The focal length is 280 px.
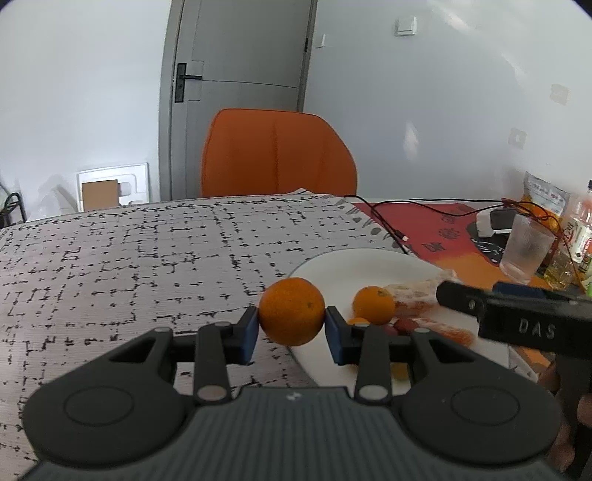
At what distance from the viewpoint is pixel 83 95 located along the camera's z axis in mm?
1004

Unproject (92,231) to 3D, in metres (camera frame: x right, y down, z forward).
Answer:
(-0.289, -0.023, 0.318)

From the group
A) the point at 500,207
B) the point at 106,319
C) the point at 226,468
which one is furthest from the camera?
the point at 500,207

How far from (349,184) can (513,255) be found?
1.721 ft

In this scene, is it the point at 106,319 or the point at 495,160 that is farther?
the point at 495,160

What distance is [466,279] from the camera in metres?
0.341

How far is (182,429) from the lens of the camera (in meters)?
0.045

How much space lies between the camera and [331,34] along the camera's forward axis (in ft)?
3.881

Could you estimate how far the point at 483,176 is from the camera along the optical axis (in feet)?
2.157

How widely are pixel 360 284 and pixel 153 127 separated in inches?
59.45

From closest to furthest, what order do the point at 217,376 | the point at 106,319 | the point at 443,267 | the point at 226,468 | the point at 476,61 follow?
the point at 226,468
the point at 217,376
the point at 106,319
the point at 443,267
the point at 476,61

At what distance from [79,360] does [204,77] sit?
61.39 inches

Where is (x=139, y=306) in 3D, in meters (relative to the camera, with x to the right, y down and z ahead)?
(-0.138, 0.053, 0.215)

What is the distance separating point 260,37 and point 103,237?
5.064 feet

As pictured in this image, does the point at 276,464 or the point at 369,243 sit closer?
the point at 276,464

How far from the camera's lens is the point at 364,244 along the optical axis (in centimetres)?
37.7

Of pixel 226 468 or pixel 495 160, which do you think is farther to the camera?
pixel 495 160

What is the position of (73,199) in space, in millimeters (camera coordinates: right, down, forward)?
(-1322, -283, 1240)

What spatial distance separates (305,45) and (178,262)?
169.7 centimetres

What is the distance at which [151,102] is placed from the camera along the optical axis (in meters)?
1.216

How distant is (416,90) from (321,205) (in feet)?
2.379

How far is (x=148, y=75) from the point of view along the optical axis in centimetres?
113.0

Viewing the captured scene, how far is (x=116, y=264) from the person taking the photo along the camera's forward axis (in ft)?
0.849
